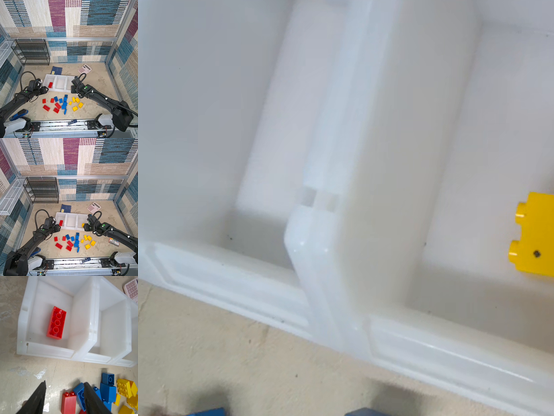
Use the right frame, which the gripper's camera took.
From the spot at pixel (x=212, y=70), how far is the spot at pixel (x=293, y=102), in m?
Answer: around 0.042 m
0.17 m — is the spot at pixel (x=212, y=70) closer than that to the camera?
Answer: no
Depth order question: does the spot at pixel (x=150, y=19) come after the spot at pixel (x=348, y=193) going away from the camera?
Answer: yes
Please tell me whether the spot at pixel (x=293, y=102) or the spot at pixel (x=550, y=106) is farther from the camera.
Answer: the spot at pixel (x=293, y=102)
